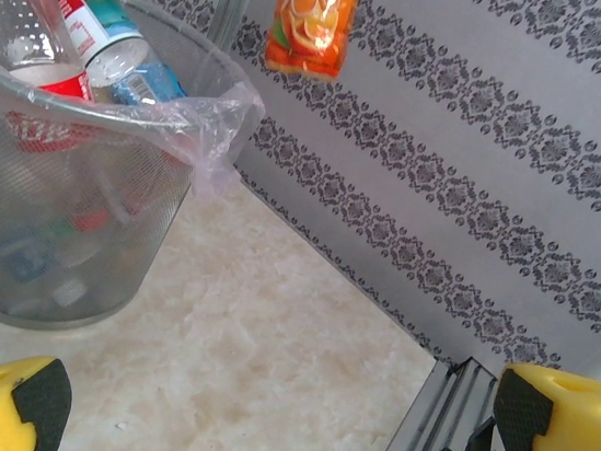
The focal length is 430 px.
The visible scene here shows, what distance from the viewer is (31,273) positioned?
36.9 cm

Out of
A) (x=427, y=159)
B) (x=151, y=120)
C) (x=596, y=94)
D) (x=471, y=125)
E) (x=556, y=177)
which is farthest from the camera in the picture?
(x=427, y=159)

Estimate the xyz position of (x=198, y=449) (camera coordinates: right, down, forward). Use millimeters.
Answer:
(-101, 221, 418)

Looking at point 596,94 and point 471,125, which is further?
point 471,125

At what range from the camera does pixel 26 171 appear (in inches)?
11.66

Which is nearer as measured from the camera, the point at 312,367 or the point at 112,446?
the point at 112,446

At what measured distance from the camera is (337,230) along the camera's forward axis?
82.3 cm

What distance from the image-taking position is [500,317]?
698mm

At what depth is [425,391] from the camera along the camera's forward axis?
0.637m

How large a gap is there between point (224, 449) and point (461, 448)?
1.100 feet

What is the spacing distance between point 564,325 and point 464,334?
0.147m

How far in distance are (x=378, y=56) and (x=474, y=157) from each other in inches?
8.70

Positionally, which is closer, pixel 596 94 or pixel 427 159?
pixel 596 94

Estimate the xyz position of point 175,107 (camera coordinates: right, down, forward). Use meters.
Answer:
(-0.088, -0.083, 0.300)

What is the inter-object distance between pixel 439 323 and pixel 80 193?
0.630 metres

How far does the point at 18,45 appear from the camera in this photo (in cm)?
35.3

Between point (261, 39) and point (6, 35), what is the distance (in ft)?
1.699

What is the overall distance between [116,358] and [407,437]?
373 mm

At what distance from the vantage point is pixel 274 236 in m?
0.739

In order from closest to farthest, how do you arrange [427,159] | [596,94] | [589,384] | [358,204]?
1. [589,384]
2. [596,94]
3. [427,159]
4. [358,204]

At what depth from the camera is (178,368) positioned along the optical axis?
473 mm

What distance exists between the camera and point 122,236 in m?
0.373

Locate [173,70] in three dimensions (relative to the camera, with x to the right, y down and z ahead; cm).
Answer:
(-14.2, -17.3, 47.3)
